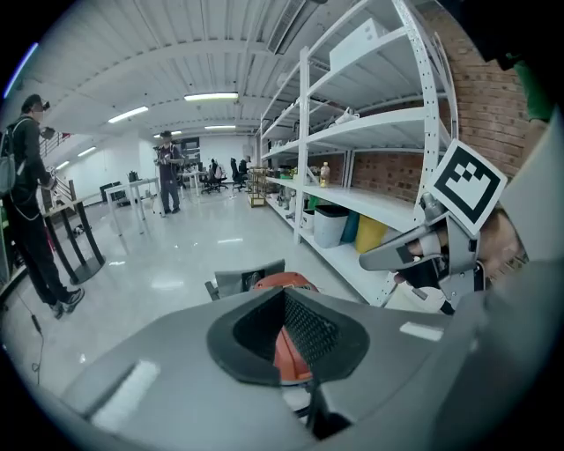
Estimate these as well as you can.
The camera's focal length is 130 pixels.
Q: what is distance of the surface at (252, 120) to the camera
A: 4.57 metres.
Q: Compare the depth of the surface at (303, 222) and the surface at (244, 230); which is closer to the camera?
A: The surface at (303, 222).
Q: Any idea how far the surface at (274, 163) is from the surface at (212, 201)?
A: 1.91 metres.
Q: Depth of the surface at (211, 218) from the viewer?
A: 2.10 metres.
